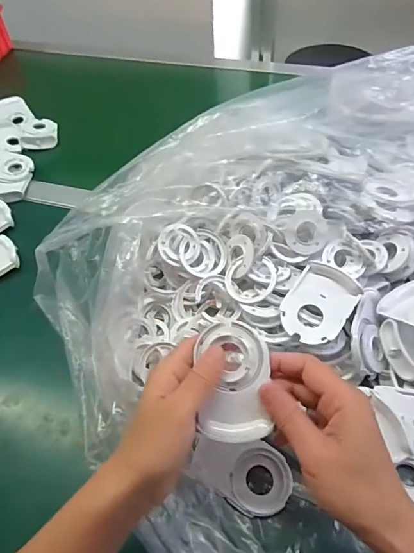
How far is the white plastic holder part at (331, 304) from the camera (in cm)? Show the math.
Edge pixels: (345, 272), (299, 341)
Physical size: about 7.9 cm
Size in the image = sqrt((345 - 299)^2 + (341 - 272)^2) = 83 px
Focal length: about 420 px
Distance from the camera = focal length * physical size / size in the image = 420 * 7.9 / 83 = 40.0 cm
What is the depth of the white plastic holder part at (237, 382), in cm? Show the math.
Edge pixels: (229, 321), (235, 443)
Physical size: about 9.0 cm
Size in the image = sqrt((235 - 229)^2 + (443 - 321)^2) = 122 px
Distance from the camera = focal length * physical size / size in the image = 420 * 9.0 / 122 = 31.0 cm
